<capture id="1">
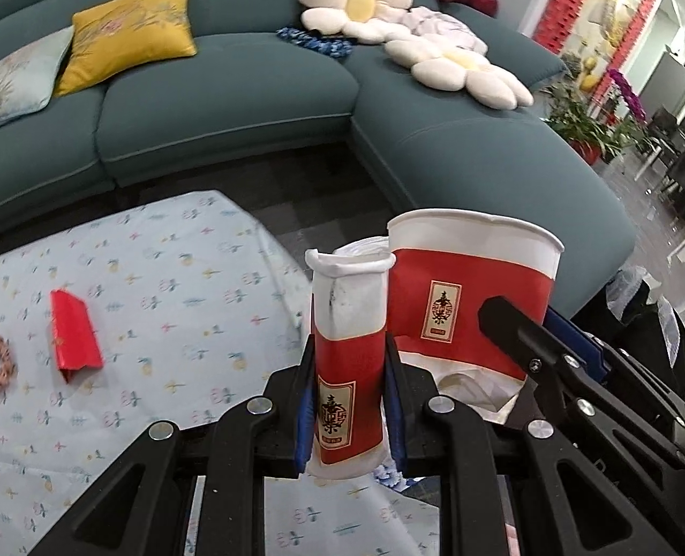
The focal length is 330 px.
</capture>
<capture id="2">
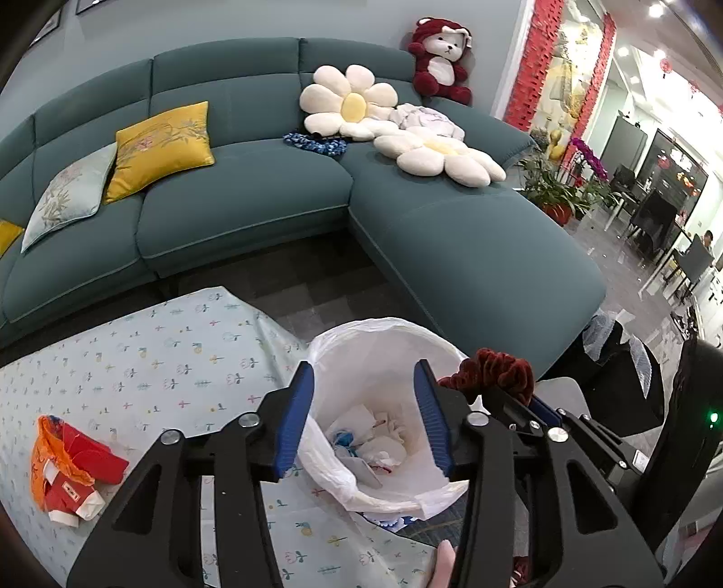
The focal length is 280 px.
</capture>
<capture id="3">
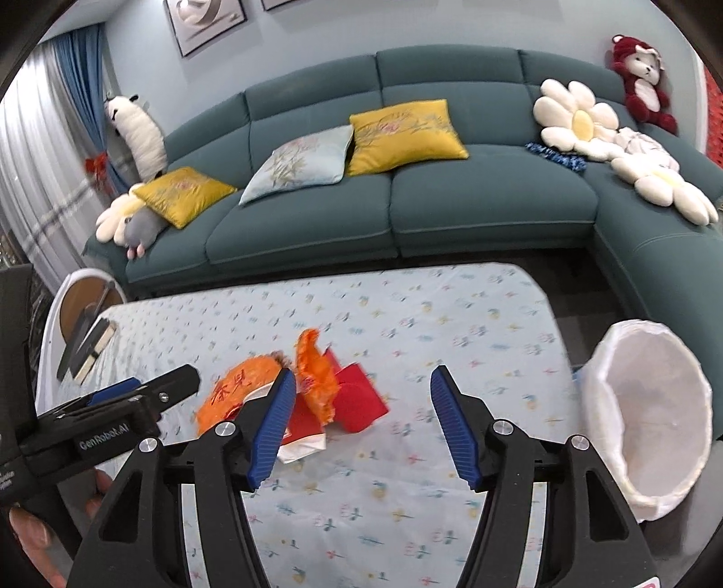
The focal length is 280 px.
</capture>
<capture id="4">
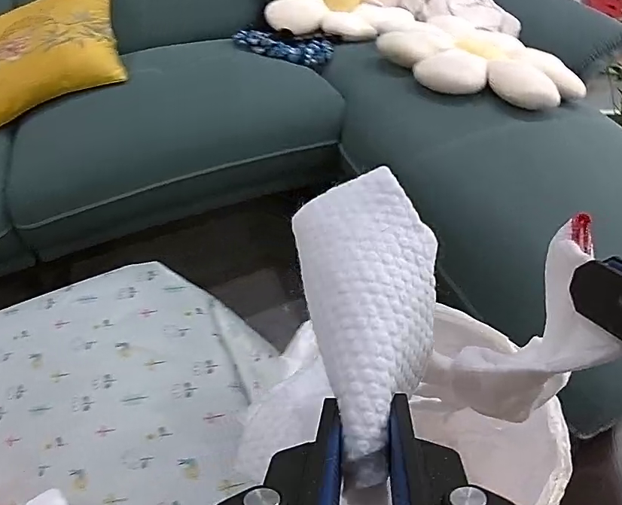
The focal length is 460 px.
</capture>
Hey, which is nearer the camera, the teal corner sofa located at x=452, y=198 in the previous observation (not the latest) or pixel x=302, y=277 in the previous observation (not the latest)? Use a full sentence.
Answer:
From the camera's viewpoint, the closer of the teal corner sofa located at x=452, y=198 in the previous observation (not the latest) and pixel x=302, y=277 in the previous observation (not the latest) is the teal corner sofa located at x=452, y=198 in the previous observation (not the latest).
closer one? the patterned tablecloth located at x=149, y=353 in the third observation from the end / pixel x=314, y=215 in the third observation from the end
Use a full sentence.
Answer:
Between the patterned tablecloth located at x=149, y=353 in the third observation from the end and pixel x=314, y=215 in the third observation from the end, the one that comes first in depth is the patterned tablecloth located at x=149, y=353 in the third observation from the end.
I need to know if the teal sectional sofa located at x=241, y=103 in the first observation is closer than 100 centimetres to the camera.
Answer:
yes
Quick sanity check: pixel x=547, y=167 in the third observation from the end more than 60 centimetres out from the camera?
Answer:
yes
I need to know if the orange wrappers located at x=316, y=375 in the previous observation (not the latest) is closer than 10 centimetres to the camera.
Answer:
no
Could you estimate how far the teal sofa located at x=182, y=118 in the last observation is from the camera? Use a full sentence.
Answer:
The teal sofa located at x=182, y=118 in the last observation appears at a camera distance of 83.4 centimetres.
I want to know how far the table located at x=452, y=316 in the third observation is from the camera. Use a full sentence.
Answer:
The camera sees the table located at x=452, y=316 in the third observation at a depth of 37.5 centimetres.
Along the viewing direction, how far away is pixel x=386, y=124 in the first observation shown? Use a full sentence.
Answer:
The depth at pixel x=386, y=124 in the first observation shown is 74.4 centimetres.
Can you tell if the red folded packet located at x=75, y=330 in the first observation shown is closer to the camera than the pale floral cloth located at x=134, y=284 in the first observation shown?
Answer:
yes
